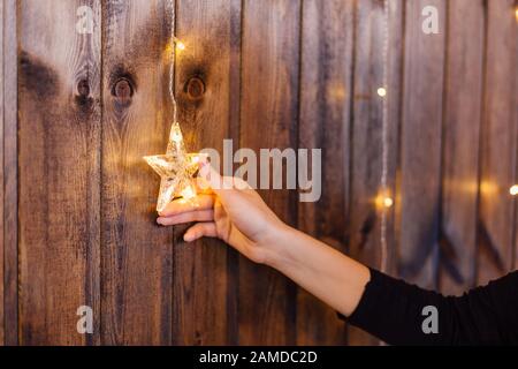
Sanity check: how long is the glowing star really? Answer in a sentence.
Based on the photo, the length of the glowing star is estimated at 0.110m.
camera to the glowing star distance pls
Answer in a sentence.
Measured from the camera, the glowing star is 0.968m away.
